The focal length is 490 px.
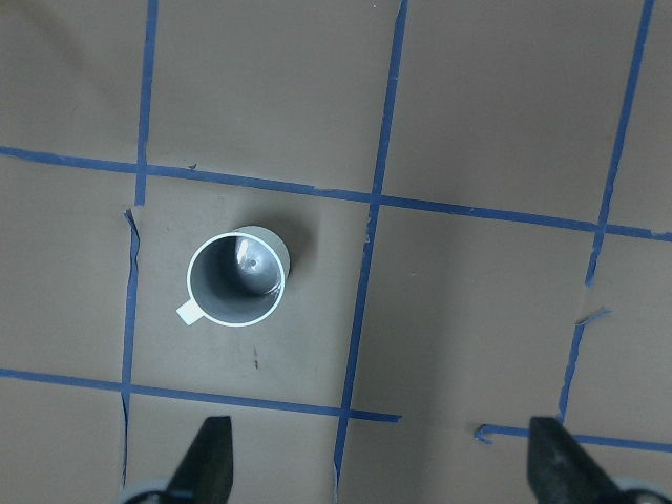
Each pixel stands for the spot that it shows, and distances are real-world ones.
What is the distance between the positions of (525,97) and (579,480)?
0.450 meters

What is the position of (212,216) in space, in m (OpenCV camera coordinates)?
(-0.130, -0.038, 0.503)

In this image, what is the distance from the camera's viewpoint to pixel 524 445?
21.54 inches

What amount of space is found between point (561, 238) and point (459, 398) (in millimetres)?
204

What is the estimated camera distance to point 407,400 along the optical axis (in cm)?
53.6

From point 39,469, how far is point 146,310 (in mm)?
225

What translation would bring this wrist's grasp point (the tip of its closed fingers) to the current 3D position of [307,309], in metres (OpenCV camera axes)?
(-0.046, 0.001, 0.359)

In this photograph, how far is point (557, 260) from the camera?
0.516 metres

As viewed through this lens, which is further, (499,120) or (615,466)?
(615,466)

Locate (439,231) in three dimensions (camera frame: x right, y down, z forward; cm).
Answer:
(10.5, -2.3, 50.9)

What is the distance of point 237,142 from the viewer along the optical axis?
49.1cm

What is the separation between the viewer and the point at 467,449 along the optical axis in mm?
547

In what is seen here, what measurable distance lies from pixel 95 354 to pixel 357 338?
0.925ft

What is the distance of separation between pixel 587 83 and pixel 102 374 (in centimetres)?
59.0

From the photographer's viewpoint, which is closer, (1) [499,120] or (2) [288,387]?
(1) [499,120]

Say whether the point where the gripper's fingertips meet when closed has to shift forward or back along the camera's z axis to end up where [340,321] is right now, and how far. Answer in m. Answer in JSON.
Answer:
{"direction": "forward", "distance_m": 0.362}

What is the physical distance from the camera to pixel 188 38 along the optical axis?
0.475 metres

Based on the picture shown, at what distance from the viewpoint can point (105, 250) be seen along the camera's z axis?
1.657ft

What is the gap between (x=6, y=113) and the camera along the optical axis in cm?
48.2

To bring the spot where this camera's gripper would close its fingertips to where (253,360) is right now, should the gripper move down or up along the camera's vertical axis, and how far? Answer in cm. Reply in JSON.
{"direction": "down", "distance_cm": 5.8}

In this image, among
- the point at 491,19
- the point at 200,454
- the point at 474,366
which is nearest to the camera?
the point at 200,454

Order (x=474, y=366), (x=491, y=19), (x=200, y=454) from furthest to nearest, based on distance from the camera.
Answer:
1. (x=474, y=366)
2. (x=491, y=19)
3. (x=200, y=454)

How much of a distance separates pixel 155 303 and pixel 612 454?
53.5 centimetres

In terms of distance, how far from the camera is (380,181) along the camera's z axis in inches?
19.67

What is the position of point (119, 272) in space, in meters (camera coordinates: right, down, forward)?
(-0.229, 0.019, 0.509)

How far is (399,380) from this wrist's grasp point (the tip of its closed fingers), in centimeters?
38.5

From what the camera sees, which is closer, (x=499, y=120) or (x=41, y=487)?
(x=499, y=120)
